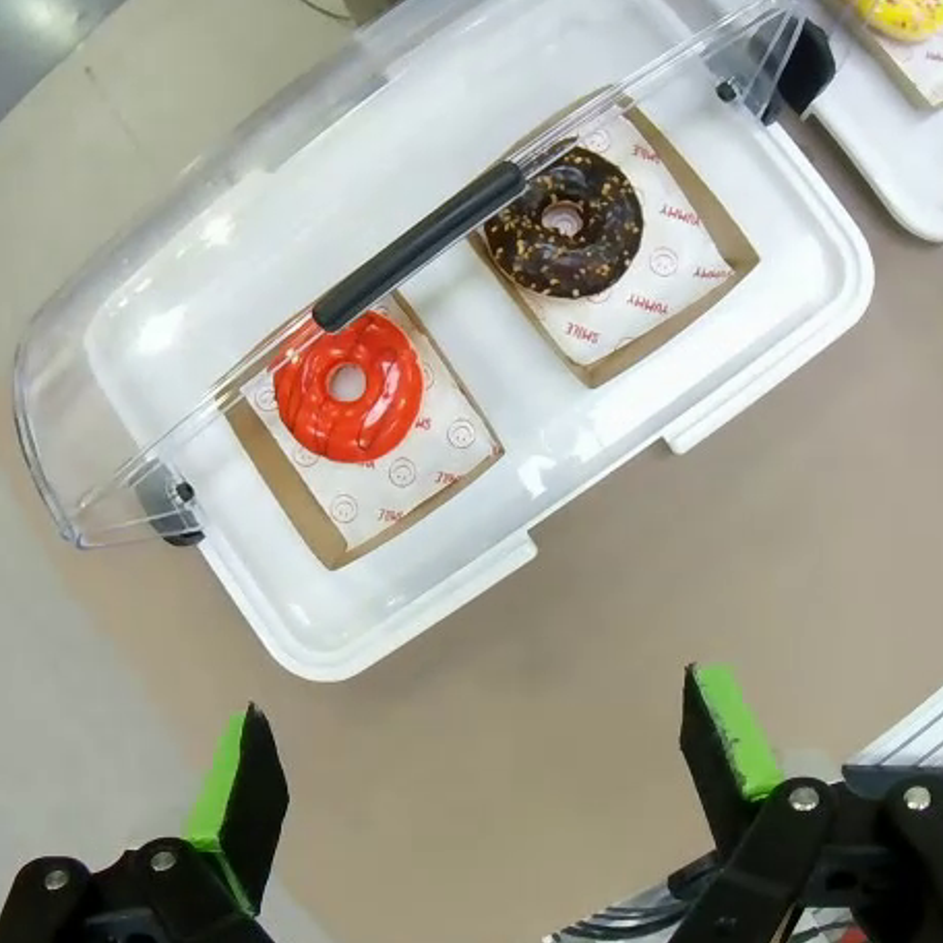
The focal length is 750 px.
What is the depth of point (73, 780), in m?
1.561
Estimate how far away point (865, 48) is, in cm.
37.3
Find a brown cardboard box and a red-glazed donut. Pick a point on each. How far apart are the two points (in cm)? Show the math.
Brown cardboard box: at (735, 249), depth: about 40.2 cm
Red-glazed donut: at (354, 431), depth: about 43.7 cm
Difference in the image plane: about 25.0 cm
Depth difference = 43.7 - 40.2 = 3.5 cm
Distance = sqrt(difference in the image plane^2 + depth difference^2) = sqrt(25.0^2 + 3.5^2) = 25.2 cm
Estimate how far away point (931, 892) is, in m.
0.072
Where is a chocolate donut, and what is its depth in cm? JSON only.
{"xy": [551, 263], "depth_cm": 41.2}
